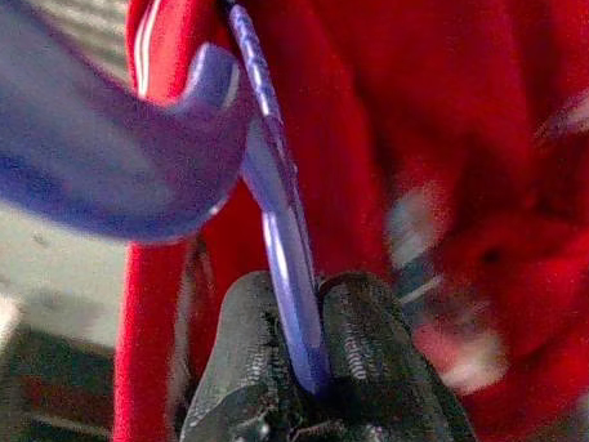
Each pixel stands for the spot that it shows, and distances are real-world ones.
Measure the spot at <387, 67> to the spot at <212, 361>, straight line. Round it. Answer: Roughly 18 cm
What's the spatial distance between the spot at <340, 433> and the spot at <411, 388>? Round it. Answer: Roughly 1 cm
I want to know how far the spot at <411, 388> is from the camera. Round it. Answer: Roughly 6 cm
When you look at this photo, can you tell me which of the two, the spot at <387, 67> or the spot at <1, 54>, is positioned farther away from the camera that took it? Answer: The spot at <387, 67>
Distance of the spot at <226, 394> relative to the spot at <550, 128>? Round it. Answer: Roughly 25 cm
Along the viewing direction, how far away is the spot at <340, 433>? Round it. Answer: Roughly 6 cm
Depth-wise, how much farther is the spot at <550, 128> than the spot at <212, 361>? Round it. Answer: Roughly 19 cm
